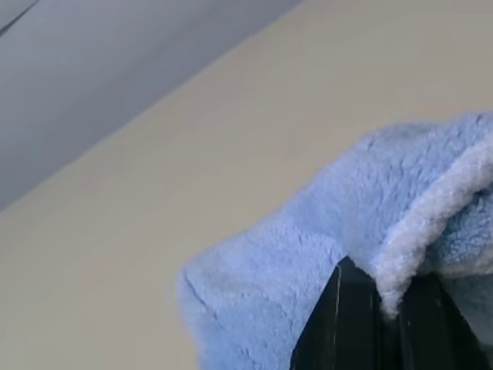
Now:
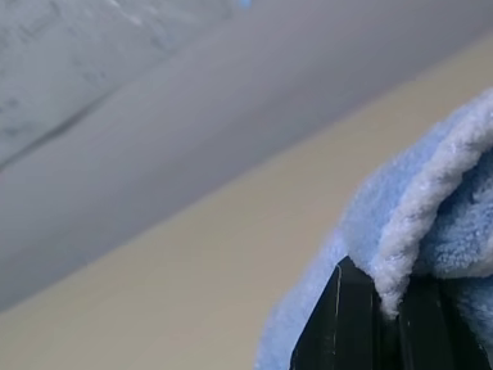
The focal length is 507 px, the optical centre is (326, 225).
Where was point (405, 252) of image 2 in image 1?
moved
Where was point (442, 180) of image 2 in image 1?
moved
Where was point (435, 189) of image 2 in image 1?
moved
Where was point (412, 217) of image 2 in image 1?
moved
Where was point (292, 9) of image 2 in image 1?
out of view
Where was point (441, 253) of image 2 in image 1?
moved
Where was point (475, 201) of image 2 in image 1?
moved
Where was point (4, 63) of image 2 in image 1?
out of view
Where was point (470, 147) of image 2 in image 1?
moved
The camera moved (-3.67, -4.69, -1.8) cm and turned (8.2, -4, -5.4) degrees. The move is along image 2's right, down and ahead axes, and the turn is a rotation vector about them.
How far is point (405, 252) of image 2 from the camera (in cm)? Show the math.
Match in image 1: it moved, so can't triangulate
Depth by eye ~ 10.4 cm
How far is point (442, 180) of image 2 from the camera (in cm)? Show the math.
Match in image 1: it moved, so can't triangulate
Depth by eye ~ 10.1 cm
